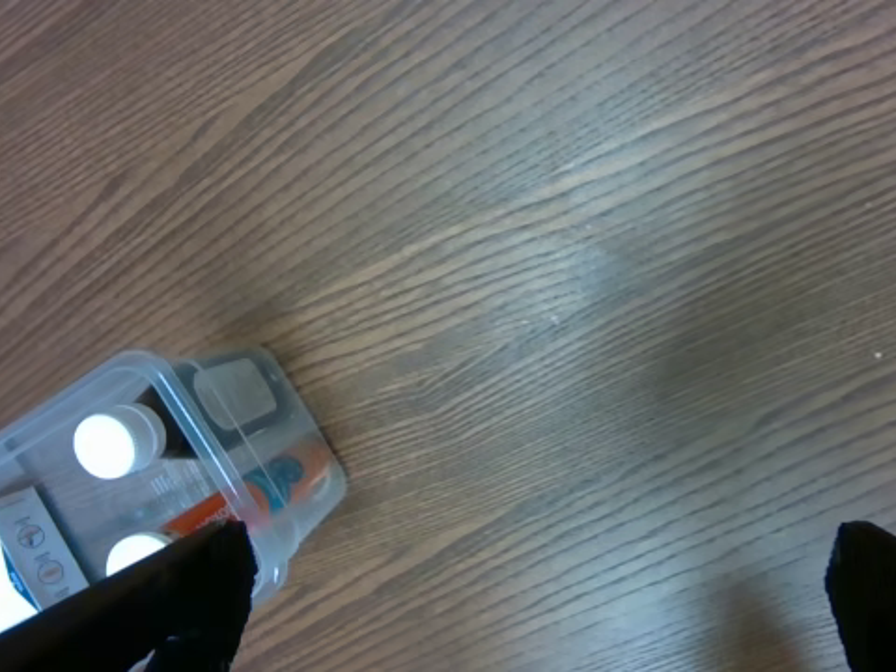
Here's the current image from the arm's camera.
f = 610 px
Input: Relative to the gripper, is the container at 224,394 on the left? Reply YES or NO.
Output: YES
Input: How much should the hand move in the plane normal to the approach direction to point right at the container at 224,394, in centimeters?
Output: left by 16.2 centimeters and down by 8.9 centimeters
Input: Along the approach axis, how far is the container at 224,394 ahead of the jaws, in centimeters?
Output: approx. 20.1 centimeters
